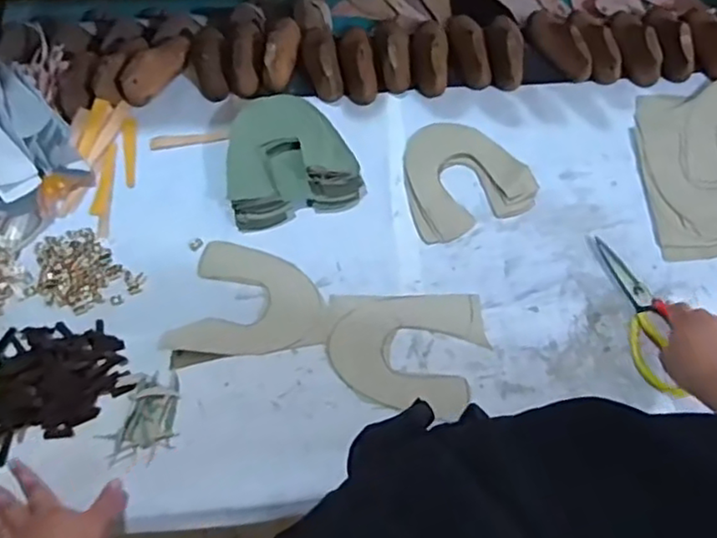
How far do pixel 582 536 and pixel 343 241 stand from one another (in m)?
0.58

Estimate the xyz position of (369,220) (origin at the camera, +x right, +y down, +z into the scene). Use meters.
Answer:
(0.015, -0.065, 0.854)

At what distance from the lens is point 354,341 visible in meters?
0.77

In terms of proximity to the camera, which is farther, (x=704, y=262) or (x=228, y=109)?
(x=228, y=109)

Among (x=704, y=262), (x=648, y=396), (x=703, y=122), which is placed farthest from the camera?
(x=703, y=122)

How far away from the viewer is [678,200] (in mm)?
836

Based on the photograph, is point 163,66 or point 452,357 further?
point 163,66

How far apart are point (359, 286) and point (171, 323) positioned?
0.785 ft

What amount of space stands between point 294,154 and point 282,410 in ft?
1.13

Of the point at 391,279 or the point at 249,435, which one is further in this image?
the point at 391,279

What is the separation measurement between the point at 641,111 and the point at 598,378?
40.9 cm

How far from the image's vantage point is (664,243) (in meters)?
0.82

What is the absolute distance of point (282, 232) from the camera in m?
0.84

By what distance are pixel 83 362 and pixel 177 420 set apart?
13.9cm

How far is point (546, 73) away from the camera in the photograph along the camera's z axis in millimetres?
954

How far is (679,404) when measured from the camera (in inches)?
27.63

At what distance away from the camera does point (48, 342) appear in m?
0.76

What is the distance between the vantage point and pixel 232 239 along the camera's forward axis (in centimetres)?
84.4

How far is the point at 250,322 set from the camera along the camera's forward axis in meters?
0.79

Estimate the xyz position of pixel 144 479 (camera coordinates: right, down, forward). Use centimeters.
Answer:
(-23.5, 23.2, 70.2)

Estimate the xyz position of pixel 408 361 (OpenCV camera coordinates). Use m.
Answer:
(0.059, 0.110, 0.759)

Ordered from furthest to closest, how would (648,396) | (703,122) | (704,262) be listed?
(703,122) > (704,262) > (648,396)

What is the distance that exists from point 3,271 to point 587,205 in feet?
2.54
